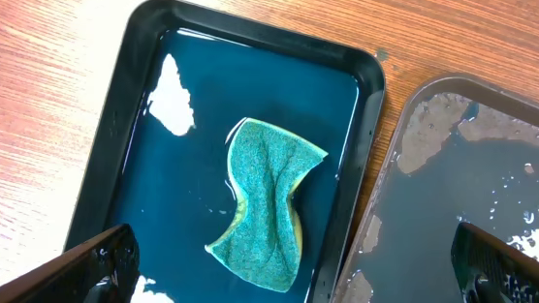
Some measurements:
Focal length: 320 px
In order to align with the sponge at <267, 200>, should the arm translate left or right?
The sponge at <267, 200>? left.
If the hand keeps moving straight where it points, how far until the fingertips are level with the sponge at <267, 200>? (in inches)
Around 4.3 in to go.
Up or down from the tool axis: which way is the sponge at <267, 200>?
The gripper should go down.
